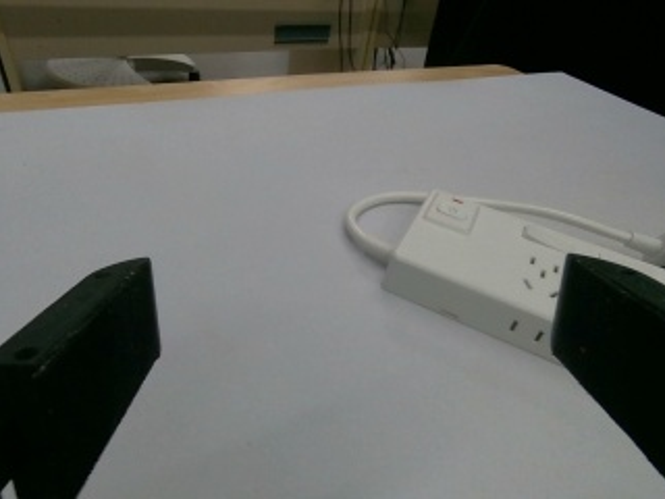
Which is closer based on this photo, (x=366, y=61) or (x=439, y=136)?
(x=439, y=136)

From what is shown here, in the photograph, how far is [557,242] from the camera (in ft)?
0.913

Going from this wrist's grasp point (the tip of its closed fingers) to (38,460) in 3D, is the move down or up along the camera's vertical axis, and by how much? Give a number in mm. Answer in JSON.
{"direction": "down", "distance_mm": 22}

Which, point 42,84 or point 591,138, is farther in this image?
point 42,84

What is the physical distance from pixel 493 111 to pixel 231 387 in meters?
0.443

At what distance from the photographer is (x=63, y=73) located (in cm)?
159.1

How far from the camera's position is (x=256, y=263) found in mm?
259

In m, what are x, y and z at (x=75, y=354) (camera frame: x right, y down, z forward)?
(-0.039, 0.016, 0.066)

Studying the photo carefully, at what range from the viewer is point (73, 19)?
3.787 feet

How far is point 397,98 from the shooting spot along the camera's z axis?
0.496m

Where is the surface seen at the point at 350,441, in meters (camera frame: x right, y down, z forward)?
(0.007, 0.078, 0.184)

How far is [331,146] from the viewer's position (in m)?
0.387

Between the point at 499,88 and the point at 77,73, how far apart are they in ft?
5.271

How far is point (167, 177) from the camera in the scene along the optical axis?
1.026 ft

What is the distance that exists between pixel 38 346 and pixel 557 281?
9.77 inches

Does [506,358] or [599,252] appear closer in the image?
[506,358]

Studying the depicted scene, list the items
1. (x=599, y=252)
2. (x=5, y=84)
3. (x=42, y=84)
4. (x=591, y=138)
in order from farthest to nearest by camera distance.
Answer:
1. (x=42, y=84)
2. (x=5, y=84)
3. (x=591, y=138)
4. (x=599, y=252)

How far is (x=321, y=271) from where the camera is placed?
0.859ft

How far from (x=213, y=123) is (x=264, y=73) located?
1.863 m

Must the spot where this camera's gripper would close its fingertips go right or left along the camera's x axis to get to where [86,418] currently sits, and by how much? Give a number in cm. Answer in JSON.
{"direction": "left", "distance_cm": 4.2}

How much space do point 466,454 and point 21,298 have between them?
219mm

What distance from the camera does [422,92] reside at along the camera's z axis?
52.3cm

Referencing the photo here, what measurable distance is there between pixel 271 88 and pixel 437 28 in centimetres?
122.7

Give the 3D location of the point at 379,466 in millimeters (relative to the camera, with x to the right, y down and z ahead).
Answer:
(18, 85, 178)

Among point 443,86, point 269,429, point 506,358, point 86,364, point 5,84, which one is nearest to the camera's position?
point 86,364

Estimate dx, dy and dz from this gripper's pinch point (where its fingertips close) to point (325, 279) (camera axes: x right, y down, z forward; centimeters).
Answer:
(-0.7, 1.0, 14.3)

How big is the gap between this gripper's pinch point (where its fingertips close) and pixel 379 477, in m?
0.102
